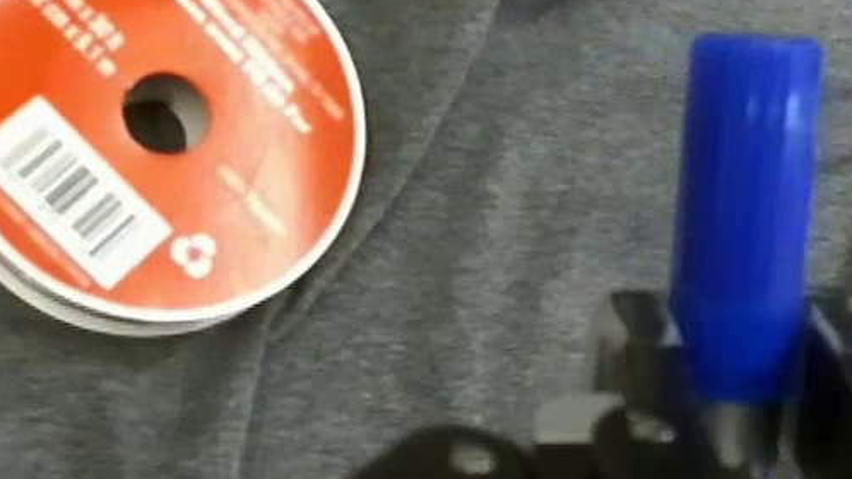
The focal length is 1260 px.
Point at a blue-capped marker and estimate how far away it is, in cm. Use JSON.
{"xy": [748, 189], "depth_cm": 16.2}
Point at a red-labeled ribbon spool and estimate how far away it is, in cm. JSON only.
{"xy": [243, 139], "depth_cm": 30.6}
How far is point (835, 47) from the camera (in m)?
0.420
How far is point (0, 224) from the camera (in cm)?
28.0
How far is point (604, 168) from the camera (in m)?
0.372
